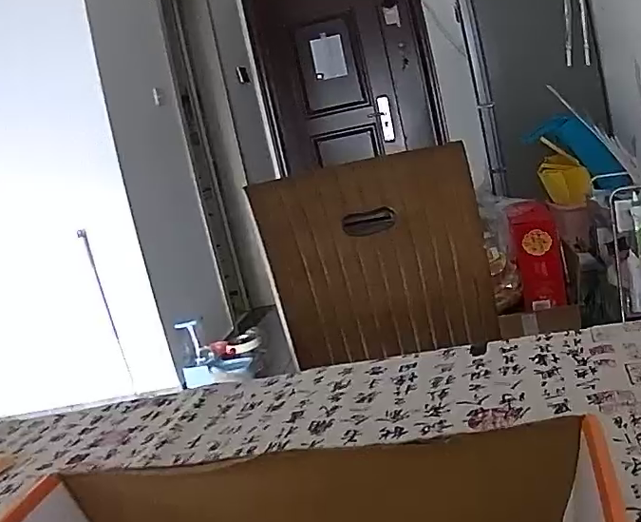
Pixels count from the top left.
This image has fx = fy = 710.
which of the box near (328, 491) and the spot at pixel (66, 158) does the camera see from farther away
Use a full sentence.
As for the box near (328, 491) and the spot at pixel (66, 158), the farther away is the spot at pixel (66, 158).
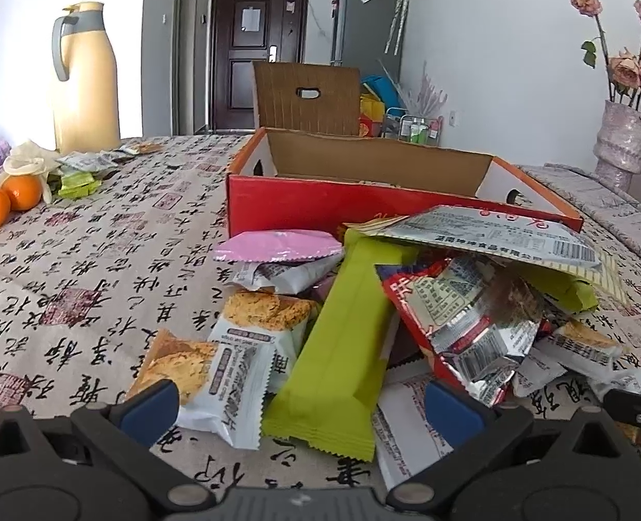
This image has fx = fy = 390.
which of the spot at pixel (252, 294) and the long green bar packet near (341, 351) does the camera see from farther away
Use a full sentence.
As for the spot at pixel (252, 294) and the long green bar packet near (341, 351), the farther away is the spot at pixel (252, 294).
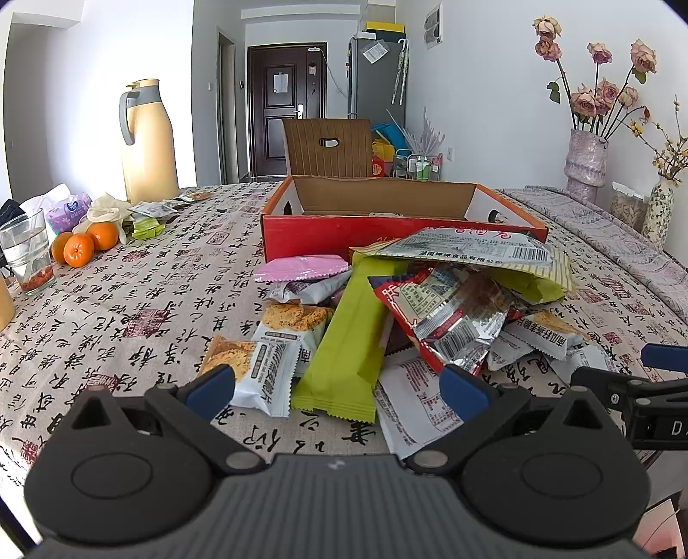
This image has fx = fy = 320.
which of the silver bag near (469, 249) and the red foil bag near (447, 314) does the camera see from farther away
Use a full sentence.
As for the silver bag near (469, 249) and the red foil bag near (447, 314), the farther away is the silver bag.
